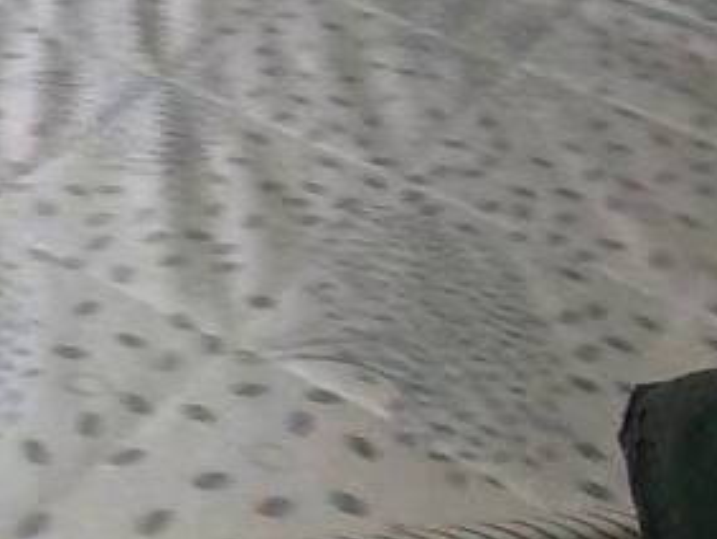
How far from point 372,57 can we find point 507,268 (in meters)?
0.129

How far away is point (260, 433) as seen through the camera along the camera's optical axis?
0.262m

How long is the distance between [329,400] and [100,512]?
70mm

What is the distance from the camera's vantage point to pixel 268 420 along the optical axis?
0.266m

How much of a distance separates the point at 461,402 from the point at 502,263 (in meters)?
0.066

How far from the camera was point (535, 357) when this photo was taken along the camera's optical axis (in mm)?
305

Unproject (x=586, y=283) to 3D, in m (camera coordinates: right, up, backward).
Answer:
(0.069, -0.005, -0.337)

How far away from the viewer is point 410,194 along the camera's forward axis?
1.170 feet

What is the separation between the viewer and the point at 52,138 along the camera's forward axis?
1.131 ft

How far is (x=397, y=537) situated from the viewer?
0.246 metres

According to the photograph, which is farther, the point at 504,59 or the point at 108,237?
the point at 504,59

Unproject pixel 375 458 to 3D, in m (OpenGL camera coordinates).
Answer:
(0.004, -0.048, -0.263)

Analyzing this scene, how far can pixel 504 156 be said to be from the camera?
0.385 m

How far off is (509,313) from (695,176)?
0.385ft

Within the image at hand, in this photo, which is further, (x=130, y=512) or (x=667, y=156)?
(x=667, y=156)

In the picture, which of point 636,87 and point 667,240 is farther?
point 636,87

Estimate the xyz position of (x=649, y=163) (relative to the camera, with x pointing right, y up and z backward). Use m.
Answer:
(0.103, 0.037, -0.397)

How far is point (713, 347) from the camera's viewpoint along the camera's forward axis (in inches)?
12.78

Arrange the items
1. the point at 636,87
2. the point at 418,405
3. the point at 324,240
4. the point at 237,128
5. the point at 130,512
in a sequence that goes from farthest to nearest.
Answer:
1. the point at 636,87
2. the point at 237,128
3. the point at 324,240
4. the point at 418,405
5. the point at 130,512

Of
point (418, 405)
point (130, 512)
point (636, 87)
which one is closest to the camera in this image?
point (130, 512)

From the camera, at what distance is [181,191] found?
335mm

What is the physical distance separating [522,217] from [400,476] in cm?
12.6

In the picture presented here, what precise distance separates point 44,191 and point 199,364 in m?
0.089
